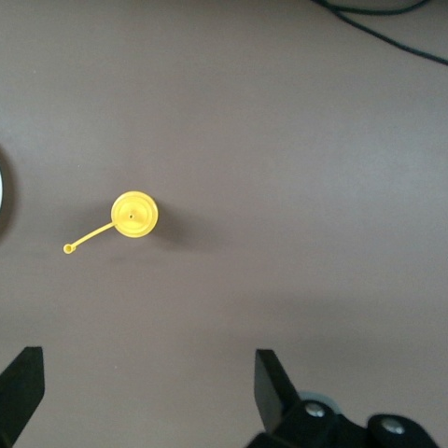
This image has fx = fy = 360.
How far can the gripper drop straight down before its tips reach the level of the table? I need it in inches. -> ~13.8 in
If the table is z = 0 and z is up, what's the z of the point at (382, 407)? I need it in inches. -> ~0.0 in
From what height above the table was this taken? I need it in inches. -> ~20.1 in
